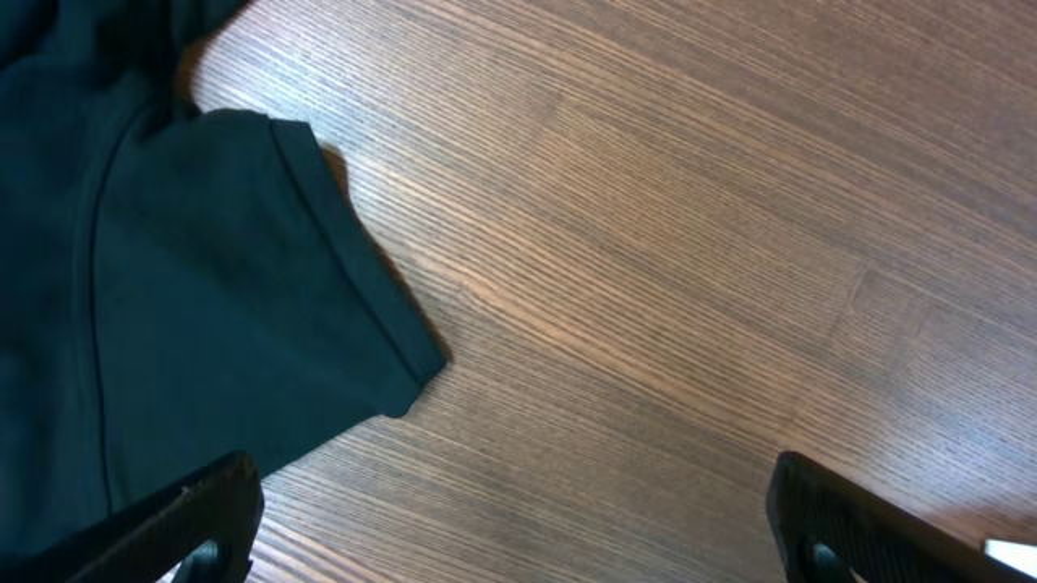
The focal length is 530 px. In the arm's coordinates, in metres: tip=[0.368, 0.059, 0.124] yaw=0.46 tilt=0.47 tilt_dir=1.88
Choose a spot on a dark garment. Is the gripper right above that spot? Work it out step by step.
Dark garment: pixel (164, 292)
Where the gripper would land: (492, 372)
Error right in the picture: about -0.132 m
Error up in the picture: about 0.034 m
Picture right, in the arm's axes = (cos(yaw), sin(yaw)) = (cos(0.46), sin(0.46)) = (0.896, 0.444)
Picture up, in the arm's axes = (-sin(yaw), cos(yaw)) = (-0.444, 0.896)
Move = error right * picture right + error up * picture up = -0.132 * (0.896, 0.444) + 0.034 * (-0.444, 0.896) = (-0.133, -0.028) m
Goal = tip + move = (0.368, 0.059) + (-0.133, -0.028) = (0.235, 0.031) m
Distance to move = sqrt((-0.133)^2 + (-0.028)^2) = 0.136 m
Lined up (within 0.02 m)? 0.136 >= 0.02, so no
